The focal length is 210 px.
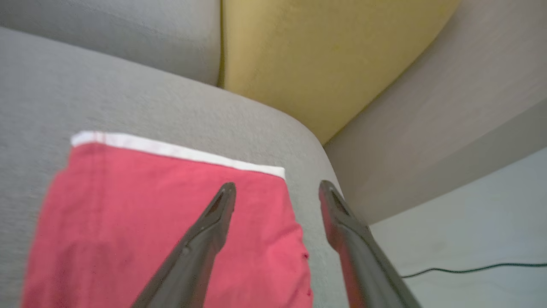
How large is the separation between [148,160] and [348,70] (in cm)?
36.6

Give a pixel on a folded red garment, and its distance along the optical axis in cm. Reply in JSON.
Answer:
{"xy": [128, 222], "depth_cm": 13.8}

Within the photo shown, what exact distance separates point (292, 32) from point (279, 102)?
12.7 centimetres

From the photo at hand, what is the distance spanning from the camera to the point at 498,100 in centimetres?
30.4

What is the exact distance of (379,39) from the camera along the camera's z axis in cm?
34.4

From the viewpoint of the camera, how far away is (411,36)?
0.352m

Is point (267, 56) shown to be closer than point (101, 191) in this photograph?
No

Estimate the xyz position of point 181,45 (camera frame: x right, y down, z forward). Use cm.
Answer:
(-17.1, -23.4, 38.3)

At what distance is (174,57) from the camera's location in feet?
1.256

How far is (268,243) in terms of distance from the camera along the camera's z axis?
0.568ft

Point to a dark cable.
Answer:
[460, 272]

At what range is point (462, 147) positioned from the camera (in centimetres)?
34.7

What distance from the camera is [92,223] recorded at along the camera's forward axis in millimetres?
128

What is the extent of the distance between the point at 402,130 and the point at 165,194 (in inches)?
17.90

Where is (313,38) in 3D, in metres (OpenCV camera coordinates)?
(0.061, -0.211, 0.329)

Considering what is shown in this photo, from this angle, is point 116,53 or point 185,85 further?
point 116,53

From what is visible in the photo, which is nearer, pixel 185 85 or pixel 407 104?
pixel 185 85

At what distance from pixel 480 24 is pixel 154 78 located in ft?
1.664

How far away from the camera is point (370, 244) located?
0.069 m
